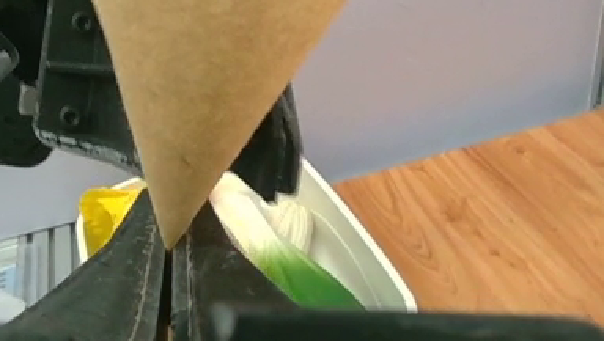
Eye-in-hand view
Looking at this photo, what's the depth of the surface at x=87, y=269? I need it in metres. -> 0.094 metres
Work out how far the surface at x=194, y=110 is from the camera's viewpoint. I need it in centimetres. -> 9.7 centimetres
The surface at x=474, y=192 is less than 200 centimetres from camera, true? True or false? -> True
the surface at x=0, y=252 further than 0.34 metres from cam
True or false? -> True
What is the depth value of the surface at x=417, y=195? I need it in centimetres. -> 85.3 centimetres
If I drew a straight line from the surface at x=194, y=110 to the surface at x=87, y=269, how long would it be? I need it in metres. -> 0.028 metres
